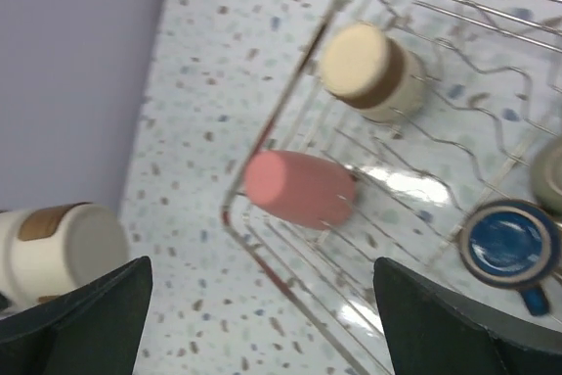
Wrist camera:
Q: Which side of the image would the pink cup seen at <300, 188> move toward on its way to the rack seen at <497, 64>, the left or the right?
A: right
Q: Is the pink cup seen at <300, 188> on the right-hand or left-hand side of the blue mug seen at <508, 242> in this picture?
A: left
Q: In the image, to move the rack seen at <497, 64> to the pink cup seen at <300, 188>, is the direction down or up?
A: down
